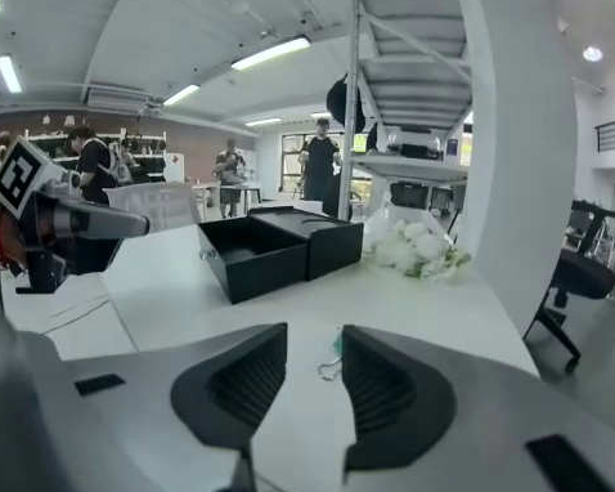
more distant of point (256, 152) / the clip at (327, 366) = Point (256, 152)
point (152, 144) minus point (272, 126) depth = -1.29 metres
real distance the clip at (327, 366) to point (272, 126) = 5.71 metres
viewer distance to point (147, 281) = 0.27 metres
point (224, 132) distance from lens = 4.85 metres
